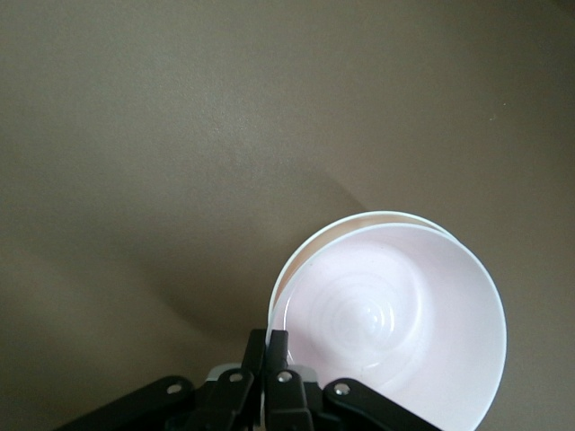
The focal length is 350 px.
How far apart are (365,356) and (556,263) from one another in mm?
180

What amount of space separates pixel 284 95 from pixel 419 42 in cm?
9.9

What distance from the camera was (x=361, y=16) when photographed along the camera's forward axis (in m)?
0.222

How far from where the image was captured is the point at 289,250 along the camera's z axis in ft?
0.743

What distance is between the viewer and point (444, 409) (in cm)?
16.7

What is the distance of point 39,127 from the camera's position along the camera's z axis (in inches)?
7.68

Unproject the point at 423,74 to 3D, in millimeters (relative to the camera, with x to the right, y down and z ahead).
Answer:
(90, -97, 232)

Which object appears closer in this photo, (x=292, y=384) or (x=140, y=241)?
(x=292, y=384)

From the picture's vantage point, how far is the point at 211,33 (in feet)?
0.680

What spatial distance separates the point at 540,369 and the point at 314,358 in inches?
7.89

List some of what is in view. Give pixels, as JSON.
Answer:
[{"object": "white bowl", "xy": [360, 222]}]

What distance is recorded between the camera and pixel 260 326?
227 millimetres

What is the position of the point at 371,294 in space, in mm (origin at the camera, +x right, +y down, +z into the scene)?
(45, 41, 192)

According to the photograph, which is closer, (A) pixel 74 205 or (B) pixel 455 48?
(A) pixel 74 205

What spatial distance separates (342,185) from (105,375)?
19.1 cm

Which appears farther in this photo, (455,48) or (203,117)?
(455,48)

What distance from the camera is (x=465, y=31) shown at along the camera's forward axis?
0.235 metres

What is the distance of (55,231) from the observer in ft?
0.659
